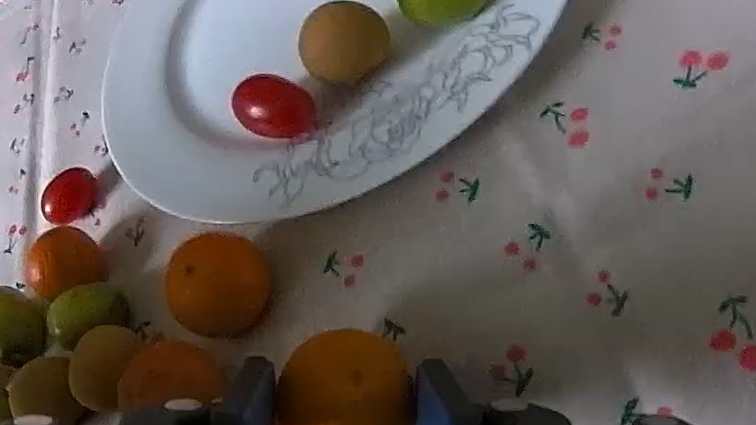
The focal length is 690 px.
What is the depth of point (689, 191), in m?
0.159
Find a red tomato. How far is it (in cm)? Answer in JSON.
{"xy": [272, 107], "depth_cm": 21.8}
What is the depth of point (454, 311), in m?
0.178
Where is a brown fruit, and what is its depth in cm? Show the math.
Position in the image: (344, 43)
Opposite edges: (298, 43), (391, 43)
Span in pixels = 391 - 298 = 93 px
True span ≈ 3.0 cm
Distance from the camera = focal length * true span / span in pixels = 690 * 3.0 / 93 = 22.3 cm
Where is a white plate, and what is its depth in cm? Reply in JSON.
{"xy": [201, 27], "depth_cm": 28.6}
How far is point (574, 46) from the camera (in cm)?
19.9
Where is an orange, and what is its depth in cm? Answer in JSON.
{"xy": [346, 397], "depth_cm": 13.2}
